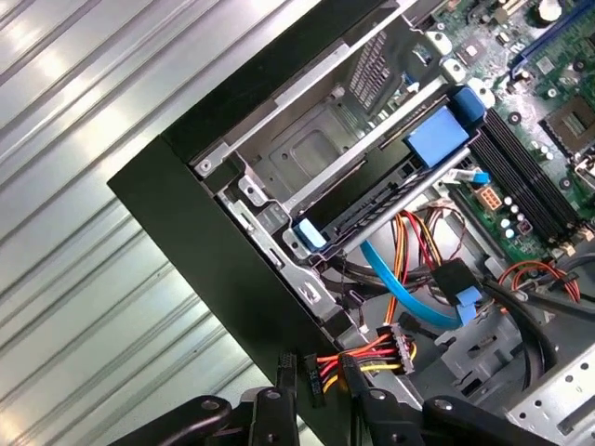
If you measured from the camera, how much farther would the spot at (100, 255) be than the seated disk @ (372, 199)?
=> About 16 centimetres
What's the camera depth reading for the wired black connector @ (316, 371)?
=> About 17 centimetres
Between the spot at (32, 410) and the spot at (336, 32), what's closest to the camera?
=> The spot at (336, 32)
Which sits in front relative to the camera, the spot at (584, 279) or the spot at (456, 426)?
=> The spot at (456, 426)
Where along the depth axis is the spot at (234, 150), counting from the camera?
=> About 18 centimetres
